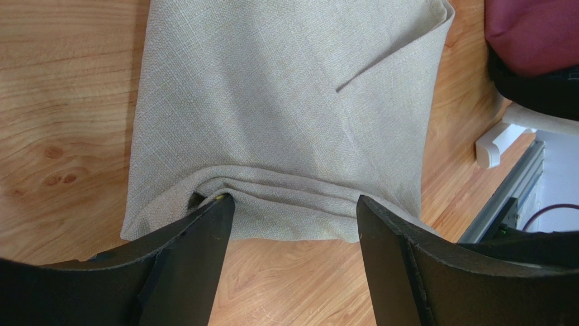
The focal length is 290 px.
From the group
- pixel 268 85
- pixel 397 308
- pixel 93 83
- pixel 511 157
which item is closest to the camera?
pixel 397 308

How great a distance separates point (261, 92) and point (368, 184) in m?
0.113

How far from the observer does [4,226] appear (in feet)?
0.343

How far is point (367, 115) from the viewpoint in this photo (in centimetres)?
21.7

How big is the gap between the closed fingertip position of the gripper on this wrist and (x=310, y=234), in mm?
48

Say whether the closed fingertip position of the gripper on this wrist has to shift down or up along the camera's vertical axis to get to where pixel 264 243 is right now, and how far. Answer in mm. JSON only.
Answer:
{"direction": "down", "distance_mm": 29}

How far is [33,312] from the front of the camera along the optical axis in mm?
42

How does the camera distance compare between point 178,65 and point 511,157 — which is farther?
point 511,157

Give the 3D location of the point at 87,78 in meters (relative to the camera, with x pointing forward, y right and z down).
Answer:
(0.113, -0.080, -0.034)

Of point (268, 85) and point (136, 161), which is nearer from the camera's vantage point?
point (136, 161)

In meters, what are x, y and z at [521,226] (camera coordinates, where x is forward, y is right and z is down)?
(0.577, 0.453, 0.121)

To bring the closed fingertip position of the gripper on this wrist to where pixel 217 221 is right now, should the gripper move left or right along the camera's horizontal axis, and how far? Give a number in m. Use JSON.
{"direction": "left", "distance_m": 0.032}

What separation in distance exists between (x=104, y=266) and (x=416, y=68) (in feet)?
0.800

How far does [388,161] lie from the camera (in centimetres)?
24.1

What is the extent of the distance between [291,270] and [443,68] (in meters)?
0.247

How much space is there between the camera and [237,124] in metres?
0.154

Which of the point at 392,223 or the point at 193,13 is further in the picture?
the point at 193,13

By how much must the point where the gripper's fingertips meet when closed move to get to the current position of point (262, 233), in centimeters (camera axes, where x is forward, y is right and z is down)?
(2.2, -1.8, 2.1)

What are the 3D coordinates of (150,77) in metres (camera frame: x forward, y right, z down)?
(0.125, -0.061, -0.038)

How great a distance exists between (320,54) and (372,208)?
0.108m

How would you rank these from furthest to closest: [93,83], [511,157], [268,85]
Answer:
[511,157] → [268,85] → [93,83]

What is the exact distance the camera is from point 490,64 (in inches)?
14.28

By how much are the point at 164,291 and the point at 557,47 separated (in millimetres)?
419

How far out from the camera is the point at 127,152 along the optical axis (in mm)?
126

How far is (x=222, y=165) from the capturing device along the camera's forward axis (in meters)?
0.152

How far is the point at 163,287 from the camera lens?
0.249 ft

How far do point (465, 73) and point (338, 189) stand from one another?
0.241m
